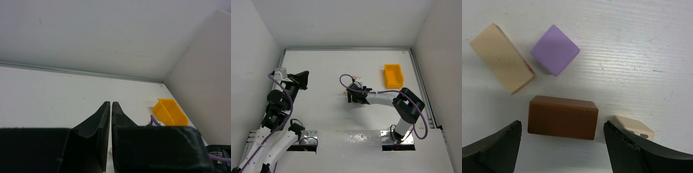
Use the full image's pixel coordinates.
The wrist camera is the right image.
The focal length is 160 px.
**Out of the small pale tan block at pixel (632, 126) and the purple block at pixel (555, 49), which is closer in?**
Going with the purple block.

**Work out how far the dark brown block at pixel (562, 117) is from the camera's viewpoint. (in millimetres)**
It's roughly 137 mm from the lens.

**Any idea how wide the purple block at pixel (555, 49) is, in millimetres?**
Something like 29 mm.

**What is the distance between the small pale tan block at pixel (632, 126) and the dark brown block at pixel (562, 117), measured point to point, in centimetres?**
Around 6.5 cm, point to point.

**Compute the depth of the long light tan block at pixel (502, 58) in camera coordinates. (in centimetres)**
It's 14.3 cm away.

